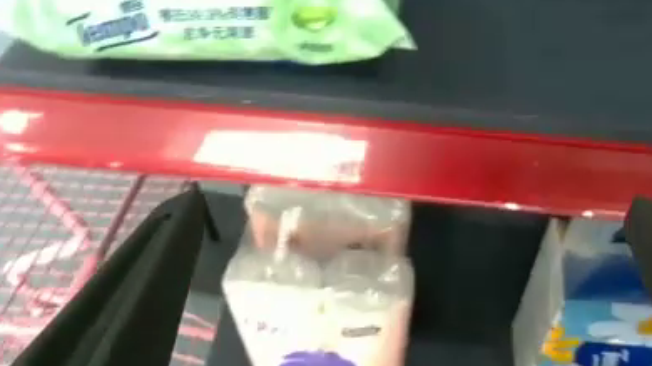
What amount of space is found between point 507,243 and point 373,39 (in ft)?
1.706

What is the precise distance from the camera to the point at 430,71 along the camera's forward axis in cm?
29.1

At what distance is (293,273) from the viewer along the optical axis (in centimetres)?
48.2

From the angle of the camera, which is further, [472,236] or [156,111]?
[472,236]

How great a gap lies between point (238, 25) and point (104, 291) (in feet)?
0.647

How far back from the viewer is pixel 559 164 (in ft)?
0.854

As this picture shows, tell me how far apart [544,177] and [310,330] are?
0.275m

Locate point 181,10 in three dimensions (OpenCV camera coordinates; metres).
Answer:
(-0.065, -0.079, 0.272)

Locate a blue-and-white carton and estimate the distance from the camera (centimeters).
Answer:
[597,328], 45.3 centimeters

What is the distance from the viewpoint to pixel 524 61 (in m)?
0.295

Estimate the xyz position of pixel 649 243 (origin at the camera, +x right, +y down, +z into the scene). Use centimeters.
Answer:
(7.0, 1.3, 11.3)

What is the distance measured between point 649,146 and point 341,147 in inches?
5.84

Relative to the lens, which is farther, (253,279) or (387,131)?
(253,279)

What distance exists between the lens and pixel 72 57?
0.314m

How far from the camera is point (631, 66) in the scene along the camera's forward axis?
29.1 centimetres

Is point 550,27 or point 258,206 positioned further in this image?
point 258,206

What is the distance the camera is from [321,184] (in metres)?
0.282

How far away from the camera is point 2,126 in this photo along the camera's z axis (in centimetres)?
31.0
